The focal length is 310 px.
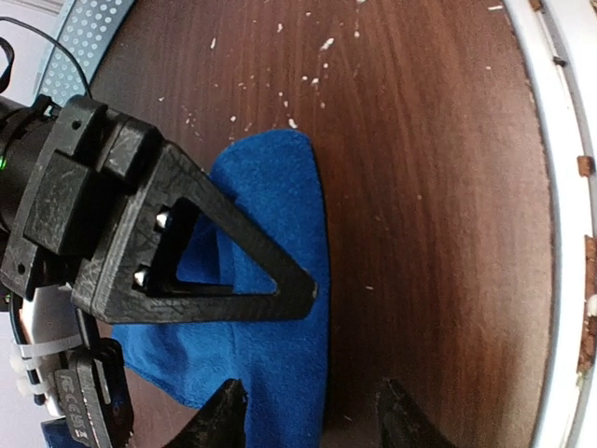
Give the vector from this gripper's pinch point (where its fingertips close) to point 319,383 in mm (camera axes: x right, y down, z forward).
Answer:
(4, 11, 31)

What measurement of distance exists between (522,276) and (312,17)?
0.164m

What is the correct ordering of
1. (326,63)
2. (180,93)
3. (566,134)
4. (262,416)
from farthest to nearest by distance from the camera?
(180,93) > (326,63) > (262,416) > (566,134)

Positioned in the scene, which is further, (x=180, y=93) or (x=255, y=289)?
(x=180, y=93)

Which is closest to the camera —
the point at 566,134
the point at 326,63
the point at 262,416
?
the point at 566,134

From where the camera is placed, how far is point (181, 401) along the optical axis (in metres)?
0.183

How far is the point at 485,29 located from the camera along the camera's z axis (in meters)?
0.099

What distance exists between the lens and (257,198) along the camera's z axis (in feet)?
0.396

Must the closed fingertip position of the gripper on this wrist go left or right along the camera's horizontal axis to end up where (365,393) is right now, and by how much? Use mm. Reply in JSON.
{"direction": "right", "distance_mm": 25}

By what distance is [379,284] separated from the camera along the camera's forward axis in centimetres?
12.6

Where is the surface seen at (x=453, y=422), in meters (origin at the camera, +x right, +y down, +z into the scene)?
(0.061, 0.078, 0.104)

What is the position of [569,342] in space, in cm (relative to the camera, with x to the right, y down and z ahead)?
(9.6, 3.9, 8.2)

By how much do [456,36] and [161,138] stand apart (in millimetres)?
125

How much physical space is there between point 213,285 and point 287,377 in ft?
0.165

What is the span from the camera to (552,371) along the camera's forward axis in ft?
0.277

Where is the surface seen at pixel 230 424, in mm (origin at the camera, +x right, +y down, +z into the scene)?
(-22, 55, 78)

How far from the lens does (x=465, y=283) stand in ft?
0.350

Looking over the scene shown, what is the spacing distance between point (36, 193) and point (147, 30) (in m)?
0.308

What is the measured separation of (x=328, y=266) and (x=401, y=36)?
4.35 inches

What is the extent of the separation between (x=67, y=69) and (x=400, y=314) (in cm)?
51.3

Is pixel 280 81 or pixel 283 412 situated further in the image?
pixel 280 81

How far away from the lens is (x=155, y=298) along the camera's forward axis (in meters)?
0.096

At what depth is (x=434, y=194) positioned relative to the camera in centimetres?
11.4

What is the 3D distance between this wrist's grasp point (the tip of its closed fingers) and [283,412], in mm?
33

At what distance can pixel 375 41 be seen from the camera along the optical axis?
12.7 centimetres

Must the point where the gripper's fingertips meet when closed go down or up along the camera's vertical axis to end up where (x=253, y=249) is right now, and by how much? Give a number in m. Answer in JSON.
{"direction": "up", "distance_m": 0.047}
